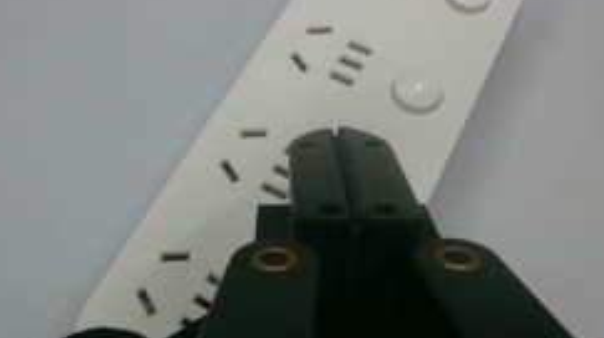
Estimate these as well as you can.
Looking at the gripper camera image, is the round button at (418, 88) narrower than 3 cm? Return a boolean. true
Which way must the round button move to be centred horizontally in the photo, right or left? left
